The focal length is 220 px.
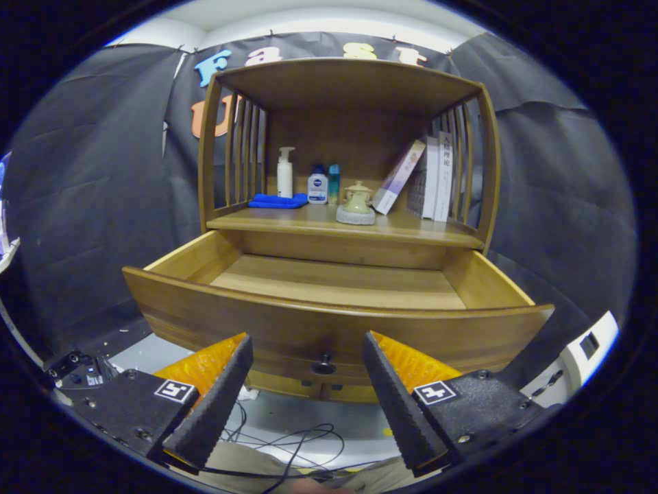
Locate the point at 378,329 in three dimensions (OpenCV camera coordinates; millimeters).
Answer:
(42, 78, 168)

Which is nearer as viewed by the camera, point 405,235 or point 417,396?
point 417,396

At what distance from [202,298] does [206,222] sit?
0.842 feet

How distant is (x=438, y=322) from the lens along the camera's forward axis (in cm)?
15.8

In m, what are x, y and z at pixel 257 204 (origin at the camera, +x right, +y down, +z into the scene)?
(-0.191, -0.133, 0.561)

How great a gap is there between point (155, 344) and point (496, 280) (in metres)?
1.35

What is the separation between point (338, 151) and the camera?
635 millimetres

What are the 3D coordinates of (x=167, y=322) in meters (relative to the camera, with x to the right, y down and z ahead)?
(-0.209, 0.114, 0.214)

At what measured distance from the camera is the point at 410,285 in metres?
0.43

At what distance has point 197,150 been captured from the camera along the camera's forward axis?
0.92m

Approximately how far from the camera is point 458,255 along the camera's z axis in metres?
0.41

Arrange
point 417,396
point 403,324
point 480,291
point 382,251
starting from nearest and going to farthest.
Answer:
1. point 417,396
2. point 403,324
3. point 480,291
4. point 382,251

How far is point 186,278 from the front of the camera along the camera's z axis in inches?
12.16

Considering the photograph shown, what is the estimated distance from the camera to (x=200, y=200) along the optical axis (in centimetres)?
36.3

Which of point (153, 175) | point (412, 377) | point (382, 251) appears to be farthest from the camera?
point (153, 175)

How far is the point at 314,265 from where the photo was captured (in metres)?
0.49

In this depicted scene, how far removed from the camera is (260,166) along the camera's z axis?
65.4cm

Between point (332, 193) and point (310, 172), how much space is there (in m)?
0.11

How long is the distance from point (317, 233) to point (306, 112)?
52.0 centimetres

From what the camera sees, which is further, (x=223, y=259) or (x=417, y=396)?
(x=223, y=259)

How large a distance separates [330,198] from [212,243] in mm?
409

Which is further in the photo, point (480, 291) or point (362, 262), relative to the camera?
point (362, 262)

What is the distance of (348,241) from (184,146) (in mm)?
1078
